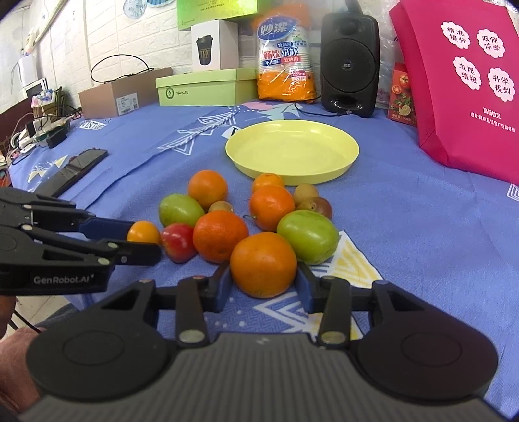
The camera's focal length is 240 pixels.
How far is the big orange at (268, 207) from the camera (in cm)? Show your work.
True size ≈ 3.7 cm
Endpoints: (255, 222), (285, 189)
Size in the image = √((285 − 255)² + (222 − 189)²) = 45 px
Depth = focal length × true size ÷ size in the image = 240 × 3.7 ÷ 45 = 19.7 cm
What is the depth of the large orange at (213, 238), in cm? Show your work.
True size ≈ 3.8 cm
Endpoints: (200, 255), (234, 213)
Size in the image = √((234 − 200)² + (255 − 213)²) = 54 px
Depth = focal length × true size ÷ size in the image = 240 × 3.8 ÷ 54 = 16.9 cm
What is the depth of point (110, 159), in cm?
38.2
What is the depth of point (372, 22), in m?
0.346
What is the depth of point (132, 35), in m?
0.744
